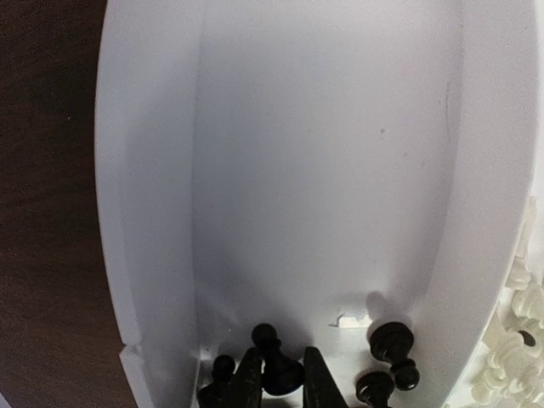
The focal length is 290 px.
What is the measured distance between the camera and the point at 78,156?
0.081 meters

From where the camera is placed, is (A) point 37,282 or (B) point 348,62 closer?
(B) point 348,62

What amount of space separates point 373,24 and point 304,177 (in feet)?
0.159

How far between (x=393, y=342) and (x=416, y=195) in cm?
4.9

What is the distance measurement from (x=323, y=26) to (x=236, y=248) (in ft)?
0.223

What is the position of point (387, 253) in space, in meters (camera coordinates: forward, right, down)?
(0.082, 0.032, 0.013)

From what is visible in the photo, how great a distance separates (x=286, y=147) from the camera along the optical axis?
75 mm

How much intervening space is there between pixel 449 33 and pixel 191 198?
91 millimetres

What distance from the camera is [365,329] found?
0.089 meters

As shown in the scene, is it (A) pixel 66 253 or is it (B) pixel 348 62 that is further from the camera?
(A) pixel 66 253

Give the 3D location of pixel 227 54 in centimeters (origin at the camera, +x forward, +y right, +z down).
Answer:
(6.9, -1.4, -4.3)

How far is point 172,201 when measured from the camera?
0.066m

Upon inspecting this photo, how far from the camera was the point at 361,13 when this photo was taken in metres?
0.064

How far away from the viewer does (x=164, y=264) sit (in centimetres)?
6.2

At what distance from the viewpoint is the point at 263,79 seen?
0.070 metres

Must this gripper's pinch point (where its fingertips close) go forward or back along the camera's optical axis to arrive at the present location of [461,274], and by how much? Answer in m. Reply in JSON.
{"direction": "back", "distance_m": 0.027}

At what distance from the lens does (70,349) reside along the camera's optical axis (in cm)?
10.7

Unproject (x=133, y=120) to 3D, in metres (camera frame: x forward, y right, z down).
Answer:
(0.043, -0.025, -0.016)

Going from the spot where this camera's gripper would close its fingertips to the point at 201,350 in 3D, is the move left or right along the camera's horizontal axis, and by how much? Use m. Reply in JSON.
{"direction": "left", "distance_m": 0.030}

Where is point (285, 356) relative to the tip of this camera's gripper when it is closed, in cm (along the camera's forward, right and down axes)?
(-0.7, 0.1, -0.5)

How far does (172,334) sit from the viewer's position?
6.8cm

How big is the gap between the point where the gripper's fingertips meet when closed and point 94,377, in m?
0.106

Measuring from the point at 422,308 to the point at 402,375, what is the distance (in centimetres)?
2.5

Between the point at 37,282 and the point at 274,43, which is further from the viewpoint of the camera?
the point at 37,282

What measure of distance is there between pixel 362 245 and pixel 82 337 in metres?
0.129
